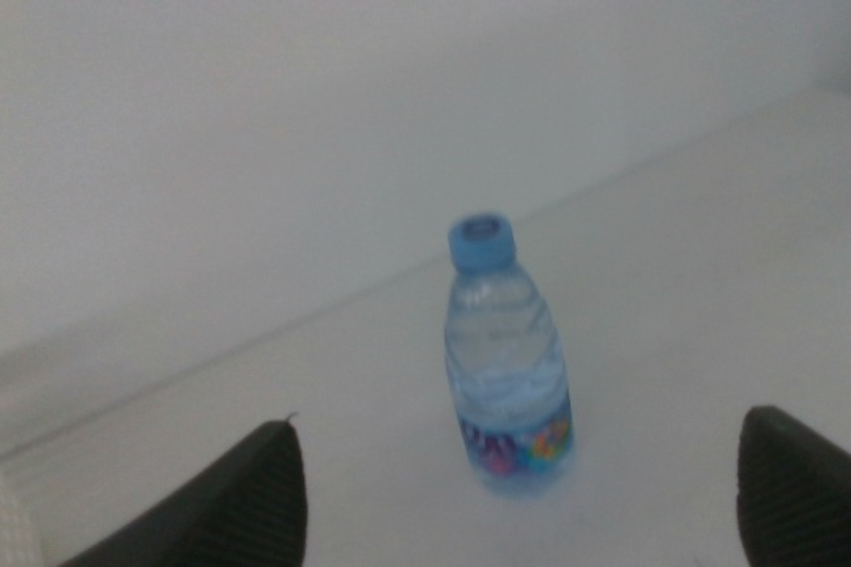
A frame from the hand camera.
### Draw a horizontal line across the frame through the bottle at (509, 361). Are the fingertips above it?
no

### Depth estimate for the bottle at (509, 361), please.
356 mm

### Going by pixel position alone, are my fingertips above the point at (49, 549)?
yes

